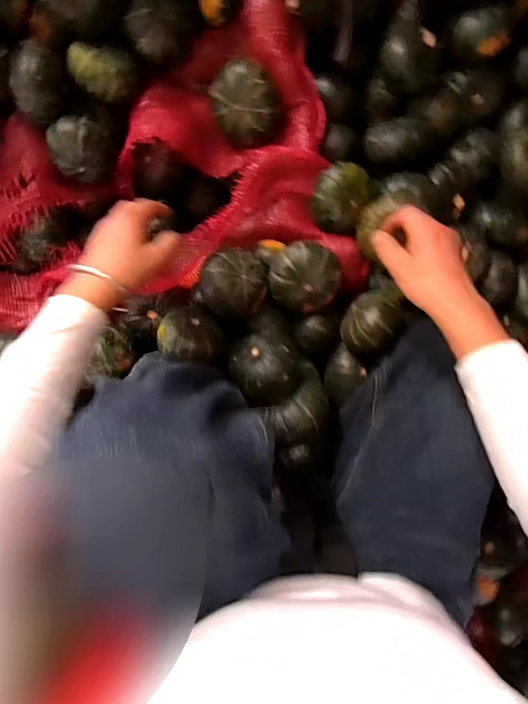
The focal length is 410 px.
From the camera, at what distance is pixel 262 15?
53.9 centimetres

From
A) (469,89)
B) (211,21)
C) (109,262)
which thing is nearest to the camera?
(109,262)

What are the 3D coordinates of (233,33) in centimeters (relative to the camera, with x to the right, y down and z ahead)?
(-4.4, -46.7, 59.9)

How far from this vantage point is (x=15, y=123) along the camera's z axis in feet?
1.821

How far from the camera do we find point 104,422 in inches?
10.02

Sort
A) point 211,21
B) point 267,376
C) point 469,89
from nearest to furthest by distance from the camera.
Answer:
point 267,376 < point 211,21 < point 469,89

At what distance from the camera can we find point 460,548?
0.467 metres

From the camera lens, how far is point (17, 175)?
565mm

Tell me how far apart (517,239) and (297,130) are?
0.373 metres

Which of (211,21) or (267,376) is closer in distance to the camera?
(267,376)

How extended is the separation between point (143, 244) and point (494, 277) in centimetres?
53.4

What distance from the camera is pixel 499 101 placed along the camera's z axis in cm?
63.5

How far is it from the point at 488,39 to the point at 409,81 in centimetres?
11.8

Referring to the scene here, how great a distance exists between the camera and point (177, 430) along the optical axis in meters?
0.257

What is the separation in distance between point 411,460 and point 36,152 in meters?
0.652

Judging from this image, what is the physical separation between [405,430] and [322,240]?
28.8 cm

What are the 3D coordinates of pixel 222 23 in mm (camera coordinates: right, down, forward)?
(-57, -459, 572)

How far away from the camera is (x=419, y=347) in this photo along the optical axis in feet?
1.762

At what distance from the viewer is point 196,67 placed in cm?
60.6

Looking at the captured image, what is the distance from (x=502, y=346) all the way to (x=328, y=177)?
33.4 cm

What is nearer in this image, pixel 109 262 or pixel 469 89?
pixel 109 262

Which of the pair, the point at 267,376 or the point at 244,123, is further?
the point at 244,123

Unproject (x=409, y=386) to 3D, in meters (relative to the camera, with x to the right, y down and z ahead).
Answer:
(0.187, 0.044, 0.526)
